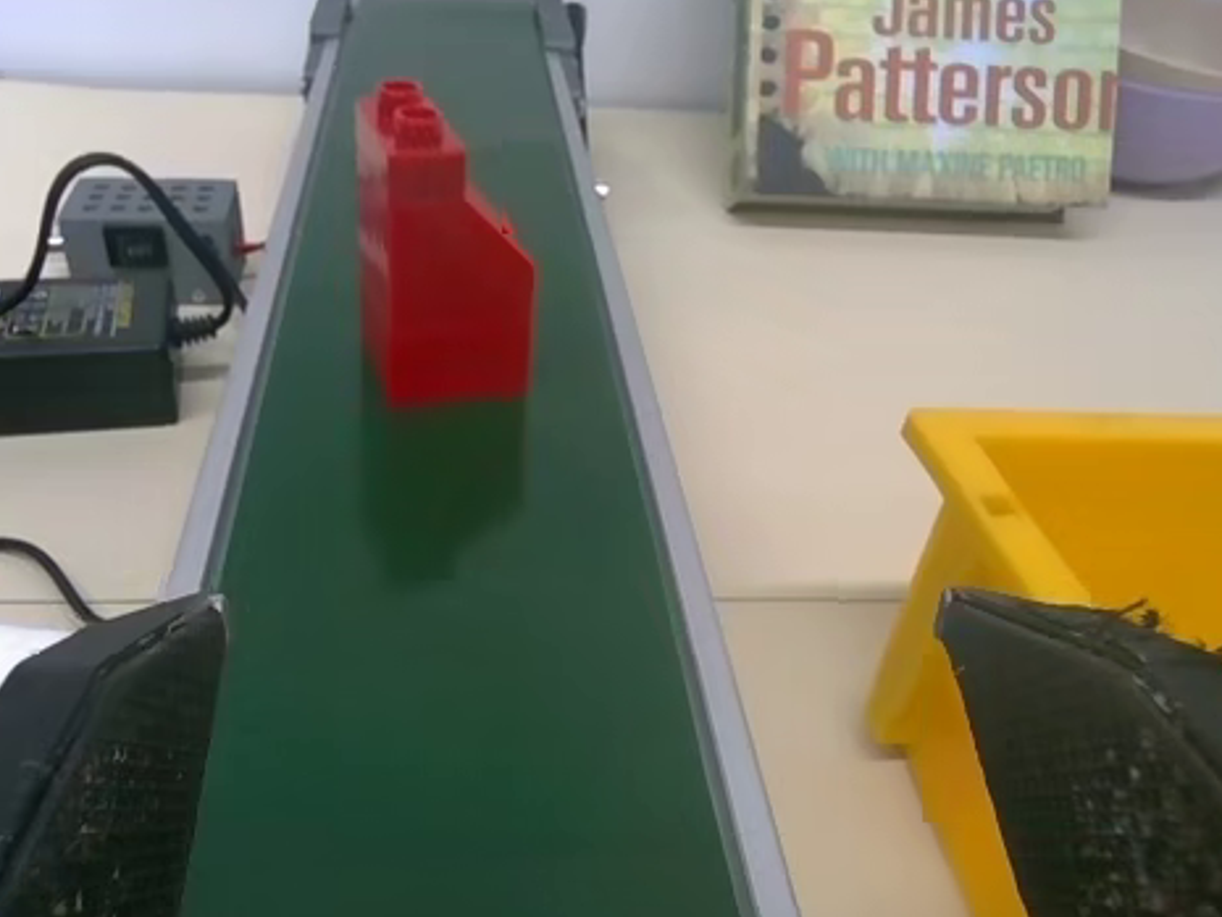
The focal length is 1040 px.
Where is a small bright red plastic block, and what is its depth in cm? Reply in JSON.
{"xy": [445, 271], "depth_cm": 21.0}
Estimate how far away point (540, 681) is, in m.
0.169
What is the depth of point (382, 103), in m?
0.207
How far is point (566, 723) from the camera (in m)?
0.163
